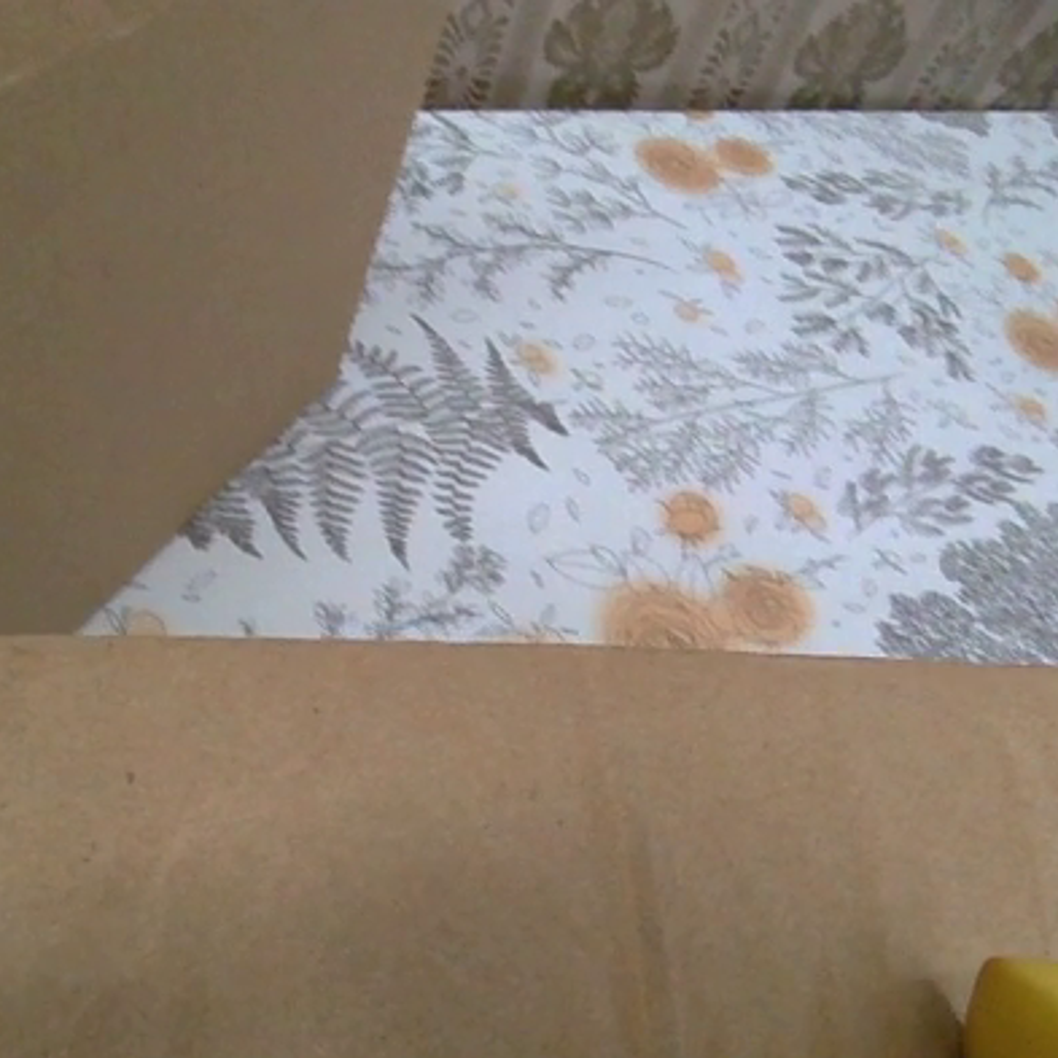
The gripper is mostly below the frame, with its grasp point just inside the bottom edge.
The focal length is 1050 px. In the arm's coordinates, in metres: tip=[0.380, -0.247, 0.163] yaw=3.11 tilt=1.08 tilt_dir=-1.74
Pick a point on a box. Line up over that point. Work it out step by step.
Box: pixel (461, 916)
Where the gripper would land: (435, 1031)
Offset right in the image ~ 0.001 m
Offset up in the image ~ 0.008 m
Image right, in the arm's axes = (cos(yaw), sin(yaw)) = (cos(3.11), sin(3.11)) = (-1.000, 0.032)
Image up, in the arm's axes = (-sin(yaw), cos(yaw)) = (-0.032, -1.000)
Move = offset right * image right + offset up * image up = 0.001 * (-1.000, 0.032) + 0.008 * (-0.032, -1.000) = (-0.001, -0.008) m
New position = tip + move = (0.380, -0.247) + (-0.001, -0.008) = (0.379, -0.255) m
Length of the move = sqrt((-0.001)**2 + (-0.008)**2) = 0.008 m
Already lined up (within 0.02 m)? 0.008 < 0.02, so yes
